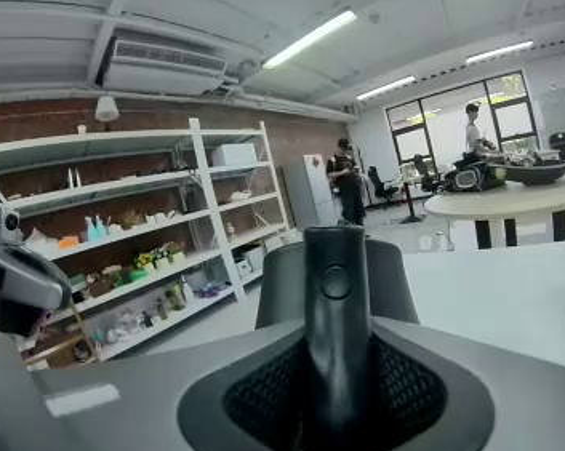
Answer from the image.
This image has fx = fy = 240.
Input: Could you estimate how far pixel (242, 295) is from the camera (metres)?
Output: approx. 2.70 metres
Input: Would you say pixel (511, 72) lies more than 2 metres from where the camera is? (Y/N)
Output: Y
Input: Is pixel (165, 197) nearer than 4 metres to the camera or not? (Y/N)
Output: Y
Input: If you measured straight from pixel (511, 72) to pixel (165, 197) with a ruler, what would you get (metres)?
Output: approx. 6.02 metres
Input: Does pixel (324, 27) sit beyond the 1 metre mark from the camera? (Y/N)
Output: Y
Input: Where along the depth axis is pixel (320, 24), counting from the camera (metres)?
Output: approx. 1.82 metres
